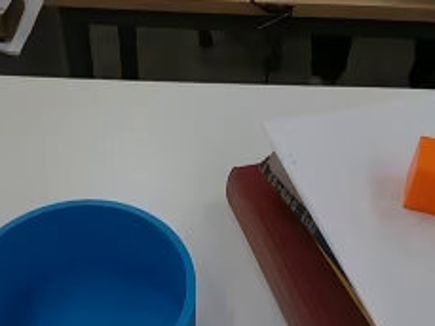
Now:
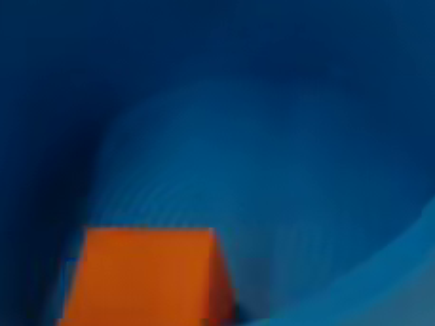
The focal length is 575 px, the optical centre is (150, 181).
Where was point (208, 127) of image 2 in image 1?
[93, 295]
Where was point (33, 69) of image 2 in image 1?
[14, 264]
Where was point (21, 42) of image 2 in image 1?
[12, 253]
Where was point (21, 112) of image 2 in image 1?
[5, 285]
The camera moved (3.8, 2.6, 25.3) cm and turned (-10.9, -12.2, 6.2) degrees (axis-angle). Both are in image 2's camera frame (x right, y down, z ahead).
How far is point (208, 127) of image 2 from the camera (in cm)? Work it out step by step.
In image 1: (93, 295)
Lens distortion: small
Corrected for the turn = (93, 295) rotated by (10.9, 12.2, -6.2) degrees = (223, 183)
Shift in y = 183 − 127 = 56 px
Pixels from centre = 183 − 181 = 2 px
Depth = (focal length × move down − pixels from centre × move ahead) / shift = (575 × 2.6 − 2 × 25.3) / 56 = (1495 − 50.6) / 56 = 1444.4 / 56 = 25.8 cm
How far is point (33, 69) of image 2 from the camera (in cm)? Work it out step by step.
In image 1: (14, 264)
Lens distortion: small
Corrected for the turn = (14, 264) rotated by (10.9, 12.2, -6.2) degrees = (143, 160)
Shift in x = 143 − 33 = 110 px
Pixels from centre = 143 − 150 = -7 px
Depth = (focal length × move right − pixels from centre × move ahead) / shift = (575 × 3.8 − (-7) × 25.3) / 110 = (2185 − (-177.1)) / 110 = 2362.1 / 110 = 21.5 cm
